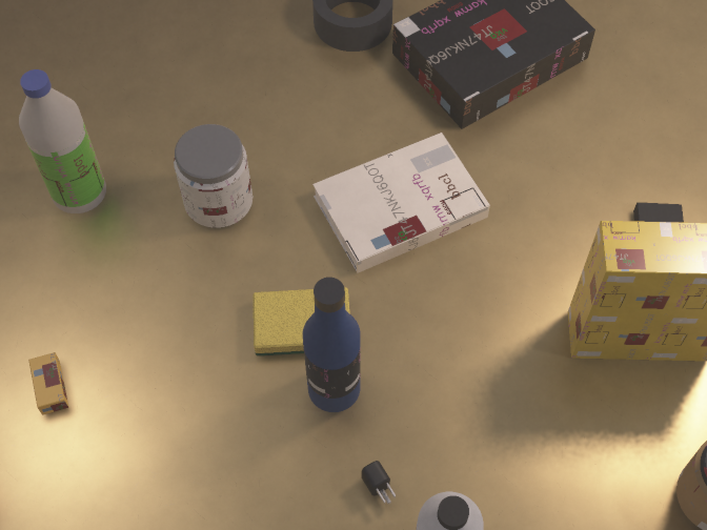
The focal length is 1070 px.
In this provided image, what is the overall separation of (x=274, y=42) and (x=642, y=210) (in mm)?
554

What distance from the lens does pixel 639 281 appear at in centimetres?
107.9

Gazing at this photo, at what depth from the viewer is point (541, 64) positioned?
1.40 metres

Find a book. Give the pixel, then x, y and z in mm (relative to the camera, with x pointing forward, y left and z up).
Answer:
[400, 202], at (1319, -58, 77)

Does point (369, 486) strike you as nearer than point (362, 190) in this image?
Yes

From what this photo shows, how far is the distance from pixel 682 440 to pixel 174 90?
789 millimetres

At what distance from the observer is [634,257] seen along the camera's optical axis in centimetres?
107.3

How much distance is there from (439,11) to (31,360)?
0.69 m

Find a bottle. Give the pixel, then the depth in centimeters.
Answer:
(331, 349), 107.9 centimeters

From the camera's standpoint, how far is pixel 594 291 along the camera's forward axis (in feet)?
3.66

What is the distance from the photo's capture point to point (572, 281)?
1.29m

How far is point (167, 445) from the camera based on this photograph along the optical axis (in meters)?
1.19

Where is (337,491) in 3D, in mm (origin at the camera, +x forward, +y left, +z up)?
(1162, 18, -247)

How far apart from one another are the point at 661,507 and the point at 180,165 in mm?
663

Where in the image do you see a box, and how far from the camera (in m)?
(48, 383), 1.204 m

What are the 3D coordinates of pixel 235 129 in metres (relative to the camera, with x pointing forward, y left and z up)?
(1.410, 0.156, 0.178)

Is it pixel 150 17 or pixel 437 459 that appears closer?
pixel 437 459

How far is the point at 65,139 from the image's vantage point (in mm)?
1224

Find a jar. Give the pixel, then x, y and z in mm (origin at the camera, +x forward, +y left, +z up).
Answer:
(213, 176), at (1241, 163, 103)

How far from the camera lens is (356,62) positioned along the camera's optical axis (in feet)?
4.82

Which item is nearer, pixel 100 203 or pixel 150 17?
pixel 100 203
